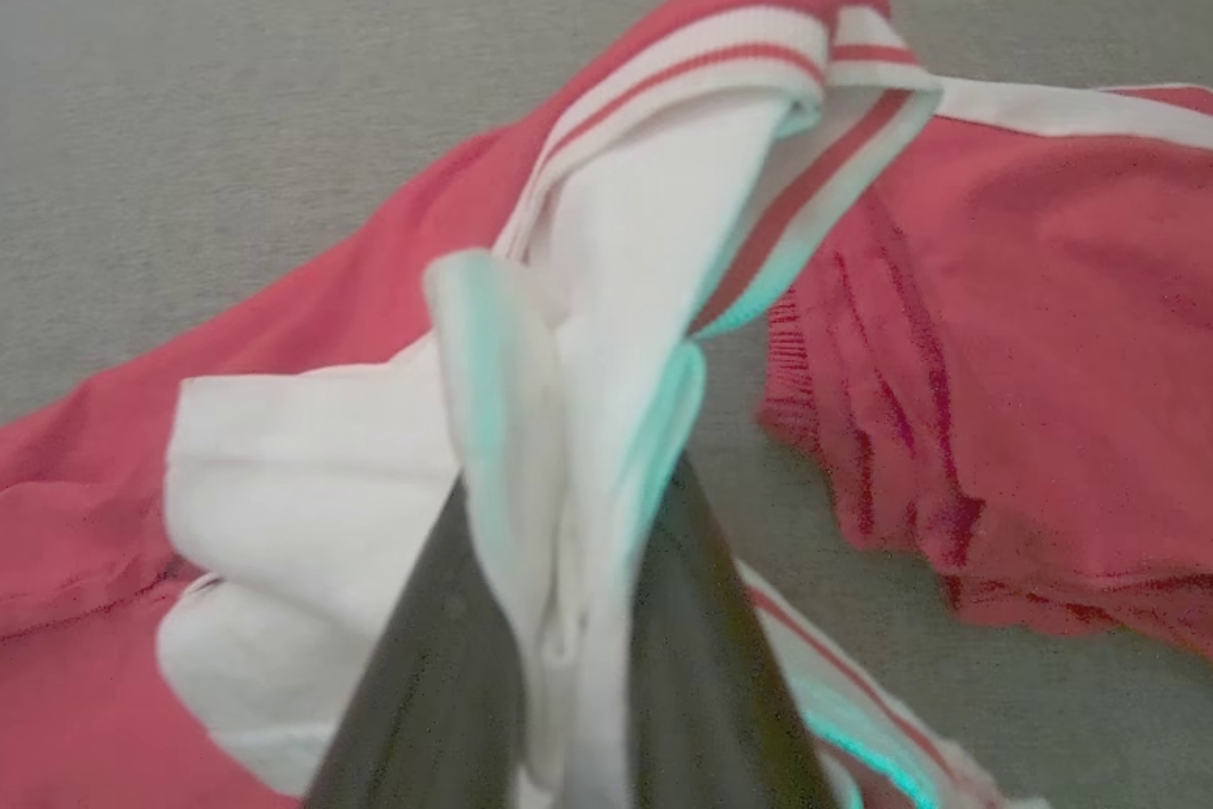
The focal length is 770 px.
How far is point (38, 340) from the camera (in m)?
0.261
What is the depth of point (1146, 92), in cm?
21.3
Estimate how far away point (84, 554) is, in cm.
21.3
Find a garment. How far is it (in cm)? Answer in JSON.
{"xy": [1073, 370], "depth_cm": 16.7}
